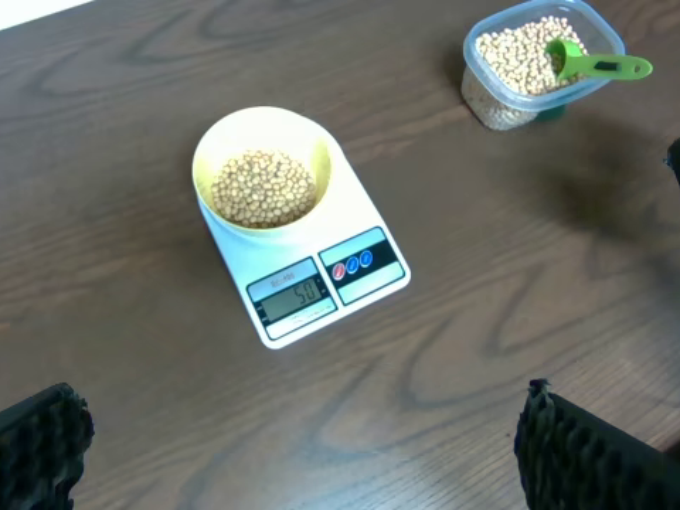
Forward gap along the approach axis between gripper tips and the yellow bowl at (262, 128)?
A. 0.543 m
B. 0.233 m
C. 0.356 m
C.
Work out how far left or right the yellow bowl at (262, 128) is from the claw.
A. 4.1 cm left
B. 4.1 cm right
A.
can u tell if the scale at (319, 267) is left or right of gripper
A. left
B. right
B.
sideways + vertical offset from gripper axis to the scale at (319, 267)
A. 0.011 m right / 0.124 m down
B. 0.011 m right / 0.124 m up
A.
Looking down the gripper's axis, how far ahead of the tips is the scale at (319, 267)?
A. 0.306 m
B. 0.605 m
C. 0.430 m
A.
